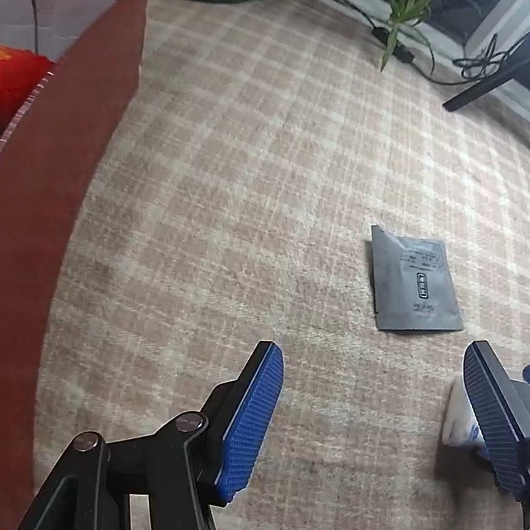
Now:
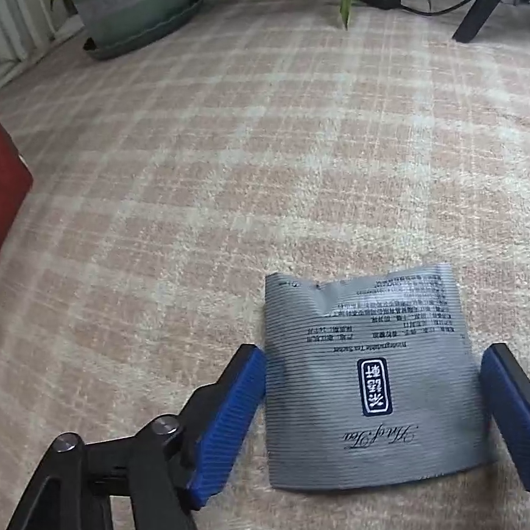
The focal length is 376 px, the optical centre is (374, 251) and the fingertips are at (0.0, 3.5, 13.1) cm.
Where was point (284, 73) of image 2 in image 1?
[348, 93]
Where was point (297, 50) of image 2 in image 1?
[352, 76]
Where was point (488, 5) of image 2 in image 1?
[474, 94]
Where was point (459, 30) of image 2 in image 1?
[448, 102]
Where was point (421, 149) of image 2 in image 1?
[429, 178]
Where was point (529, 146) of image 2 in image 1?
[477, 193]
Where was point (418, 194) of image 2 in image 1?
[429, 204]
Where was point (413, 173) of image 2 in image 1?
[427, 191]
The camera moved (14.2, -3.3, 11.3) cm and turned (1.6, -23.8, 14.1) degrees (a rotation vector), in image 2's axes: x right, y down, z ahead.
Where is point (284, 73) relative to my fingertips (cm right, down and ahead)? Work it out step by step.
Same point in image 1: (348, 93)
Lens distortion: large, but it mostly cancels out here
Without the rotation = (348, 93) rotated by (-1.6, 23.8, -14.1) degrees = (468, 91)
Parallax in x = 468 − 284 = 184 px
Pixels from centre = 468 − 374 = 94 px
Depth = (focal length × move right − pixels from centre × move ahead) ÷ parallax = (376 × 14.2 − 94 × 11.3) ÷ 184 = (5339.2 − 1062.2) ÷ 184 = 4277 ÷ 184 = 23.2 cm
Right of the camera ≈ -6.2 cm
Down from the camera ≈ -12.2 cm
Offset = (right, down, depth) − fingertips = (-6.2, -12.2, 23.2) − (0.0, 3.5, 13.1) = (-6.2, -15.7, 10.1) cm
Would closing now pinch that exact spot? no
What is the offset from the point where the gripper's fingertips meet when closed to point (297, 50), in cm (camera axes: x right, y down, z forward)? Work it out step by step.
Same point in image 1: (352, 76)
Lens distortion: large, but it mostly cancels out here
Without the rotation = (352, 76) rotated by (-1.6, 23.8, -14.1) degrees = (468, 73)
Parallax in x = 468 − 297 = 171 px
Pixels from centre = 468 − 374 = 94 px
Depth = (focal length × move right − pixels from centre × move ahead) ÷ parallax = (376 × 14.2 − 94 × 11.3) ÷ 171 = (5339.2 − 1062.2) ÷ 171 = 4277 ÷ 171 = 25.0 cm
Right of the camera ≈ -5.8 cm
Down from the camera ≈ -15.1 cm
Offset = (right, down, depth) − fingertips = (-5.8, -15.1, 25.0) − (0.0, 3.5, 13.1) = (-5.8, -18.6, 11.9) cm
Would closing now pinch that exact spot? no
